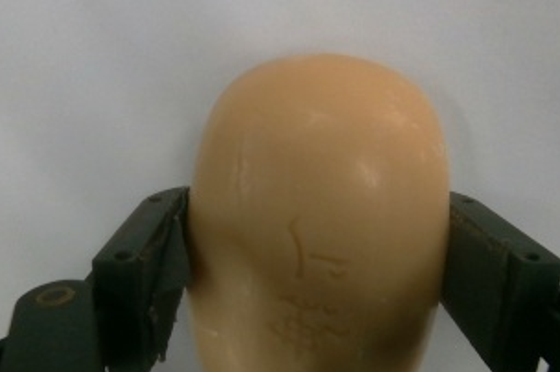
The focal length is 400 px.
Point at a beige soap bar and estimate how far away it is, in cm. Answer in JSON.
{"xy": [319, 210], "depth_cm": 7.5}
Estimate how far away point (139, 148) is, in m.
0.12
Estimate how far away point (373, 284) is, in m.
0.08
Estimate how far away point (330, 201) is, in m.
0.07
